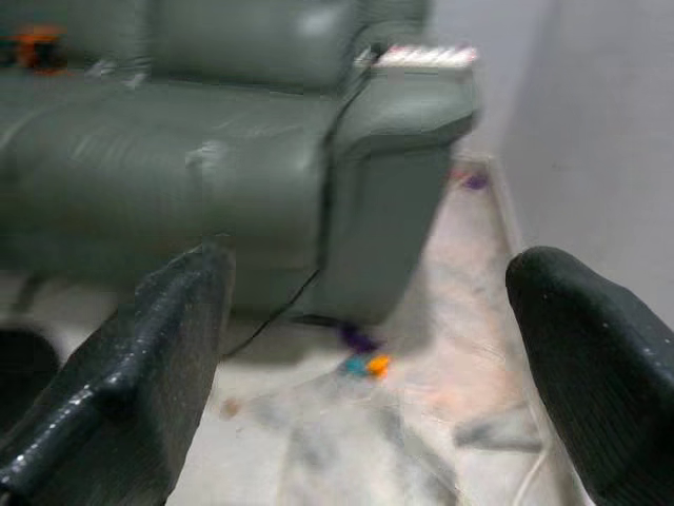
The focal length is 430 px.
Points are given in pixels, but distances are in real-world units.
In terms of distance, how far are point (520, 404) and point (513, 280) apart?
36.42 inches

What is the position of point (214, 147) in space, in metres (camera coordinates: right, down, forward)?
(-0.223, -0.186, 0.774)

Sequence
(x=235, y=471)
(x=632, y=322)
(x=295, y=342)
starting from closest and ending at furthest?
1. (x=632, y=322)
2. (x=235, y=471)
3. (x=295, y=342)

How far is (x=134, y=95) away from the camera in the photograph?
36.13 inches

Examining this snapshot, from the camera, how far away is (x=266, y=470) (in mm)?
766

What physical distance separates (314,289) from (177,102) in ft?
1.628

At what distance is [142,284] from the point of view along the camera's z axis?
76mm

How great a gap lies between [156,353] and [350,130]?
0.661 meters

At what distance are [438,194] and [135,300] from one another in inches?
28.71

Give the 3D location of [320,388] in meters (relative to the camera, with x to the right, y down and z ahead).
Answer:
(-0.034, 0.286, 0.878)

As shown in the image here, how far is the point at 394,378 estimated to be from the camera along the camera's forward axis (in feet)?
2.976

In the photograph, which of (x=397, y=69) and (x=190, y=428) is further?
(x=397, y=69)

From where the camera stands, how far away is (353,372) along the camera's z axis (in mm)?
910

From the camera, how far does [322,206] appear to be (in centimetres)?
75.5

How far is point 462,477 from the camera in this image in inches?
30.80

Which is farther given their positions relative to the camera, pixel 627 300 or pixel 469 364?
pixel 469 364

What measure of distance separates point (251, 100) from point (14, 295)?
71.5cm

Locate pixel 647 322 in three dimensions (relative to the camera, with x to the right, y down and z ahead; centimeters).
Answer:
(4.8, 1.1, 6.5)

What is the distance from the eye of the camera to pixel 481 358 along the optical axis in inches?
38.09

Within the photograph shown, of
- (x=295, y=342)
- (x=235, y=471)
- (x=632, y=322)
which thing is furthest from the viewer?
(x=295, y=342)

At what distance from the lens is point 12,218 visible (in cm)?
83.0

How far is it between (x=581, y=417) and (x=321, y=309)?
850mm

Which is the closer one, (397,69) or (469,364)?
(397,69)
